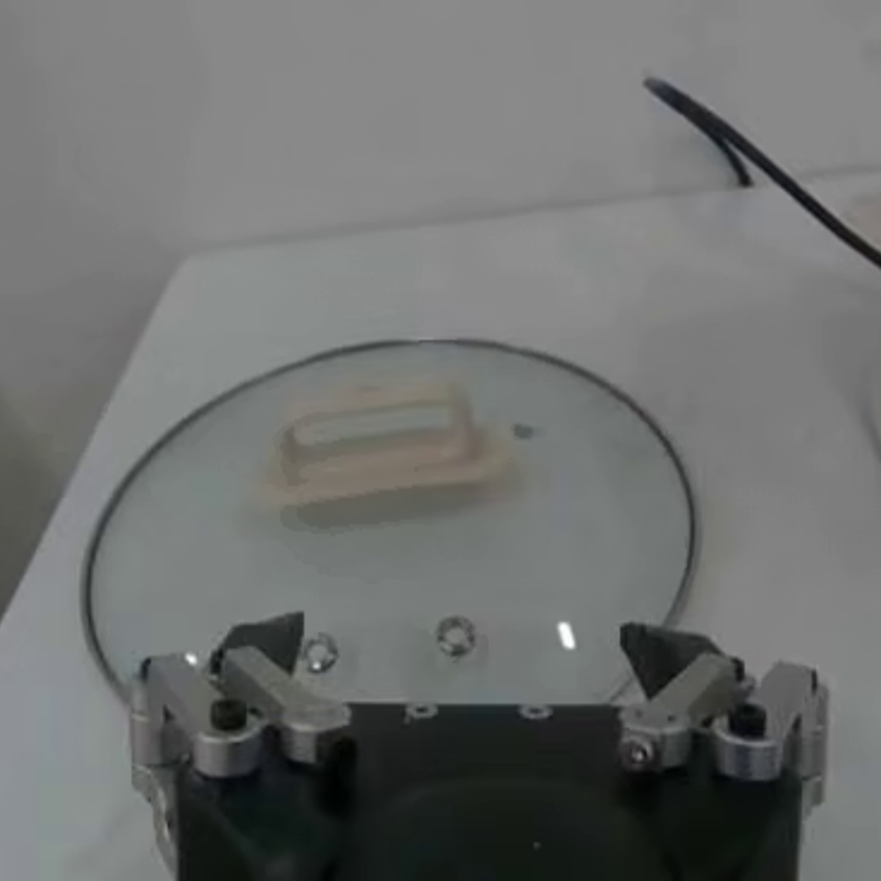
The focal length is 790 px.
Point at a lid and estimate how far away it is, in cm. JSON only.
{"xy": [427, 494], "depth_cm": 37.0}
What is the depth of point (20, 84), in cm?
54.1
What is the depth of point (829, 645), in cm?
29.2
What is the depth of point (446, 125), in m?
0.58
